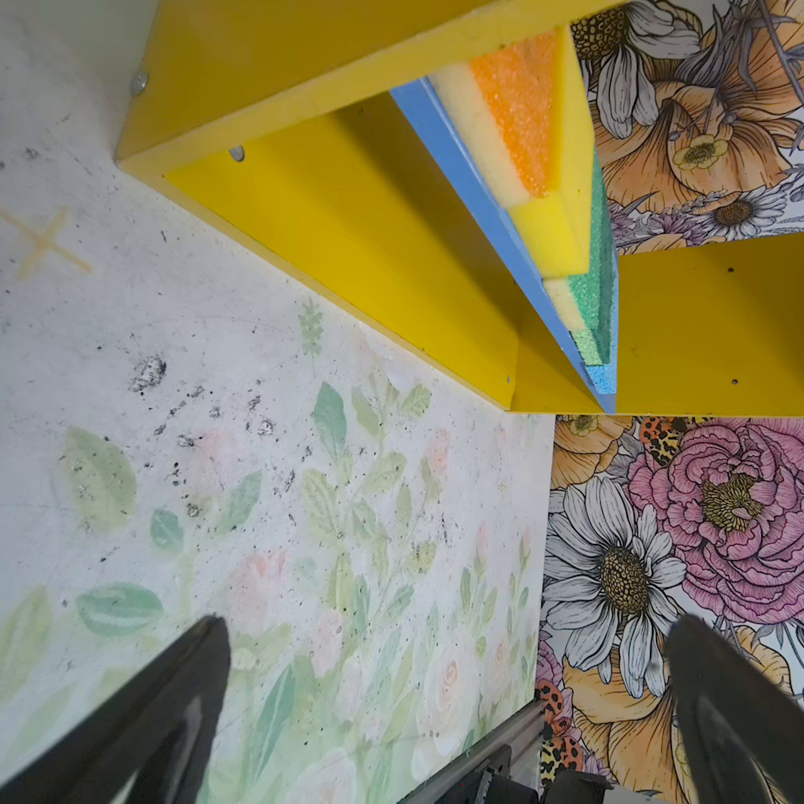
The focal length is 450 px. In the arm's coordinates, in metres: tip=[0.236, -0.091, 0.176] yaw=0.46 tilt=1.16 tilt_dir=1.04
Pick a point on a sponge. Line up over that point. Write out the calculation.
Sponge: at (514, 98)
Spot straight below the gripper: (49, 544)
Offset right in the picture: about 0.051 m
Offset up in the picture: about 0.143 m
Picture right, in the arm's axes = (cos(yaw), sin(yaw)) = (cos(0.46), sin(0.46)) = (0.896, 0.444)
Picture up, in the arm's axes = (-sin(yaw), cos(yaw)) = (-0.444, 0.896)
Move = offset right * picture right + offset up * picture up = 0.051 * (0.896, 0.444) + 0.143 * (-0.444, 0.896) = (-0.018, 0.151) m
Goal = tip + move = (0.236, -0.091) + (-0.018, 0.151) = (0.218, 0.060) m
Distance to move = sqrt((-0.018)^2 + 0.151^2) = 0.152 m
Lined up before moving (within 0.02 m)? 0.152 >= 0.02, so no
